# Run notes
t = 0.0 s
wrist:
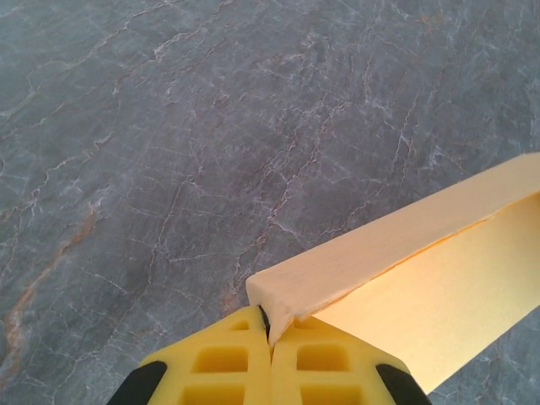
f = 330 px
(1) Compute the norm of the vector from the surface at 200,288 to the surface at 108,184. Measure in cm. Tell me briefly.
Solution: Somewhere around 9.1 cm.
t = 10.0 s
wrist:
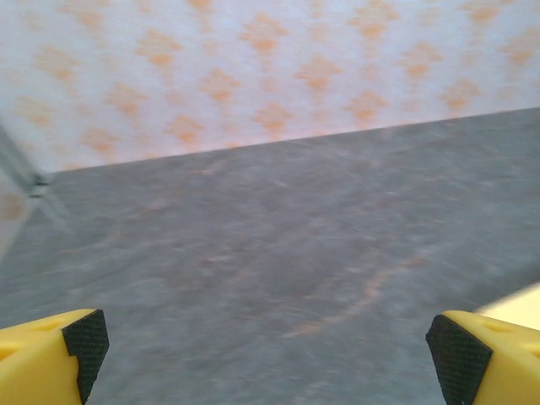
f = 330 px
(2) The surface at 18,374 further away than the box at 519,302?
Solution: No.
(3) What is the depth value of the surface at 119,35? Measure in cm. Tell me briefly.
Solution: Close to 42.7 cm.
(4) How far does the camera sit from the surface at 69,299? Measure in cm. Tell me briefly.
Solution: Depth: 37.3 cm.
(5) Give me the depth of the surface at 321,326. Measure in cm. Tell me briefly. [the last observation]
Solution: Approximately 31.6 cm.
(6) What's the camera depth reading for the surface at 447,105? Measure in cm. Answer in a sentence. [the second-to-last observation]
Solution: I'd say 30.7 cm.
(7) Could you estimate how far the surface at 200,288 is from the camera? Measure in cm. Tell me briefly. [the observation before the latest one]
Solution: About 19.9 cm.
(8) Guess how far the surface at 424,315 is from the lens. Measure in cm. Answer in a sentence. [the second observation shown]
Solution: It's 31.1 cm away.
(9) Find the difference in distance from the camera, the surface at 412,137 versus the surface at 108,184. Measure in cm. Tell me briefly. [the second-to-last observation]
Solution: 6.6 cm.
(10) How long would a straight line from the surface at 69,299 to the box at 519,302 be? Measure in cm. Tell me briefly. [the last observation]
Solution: 44.5 cm or so.
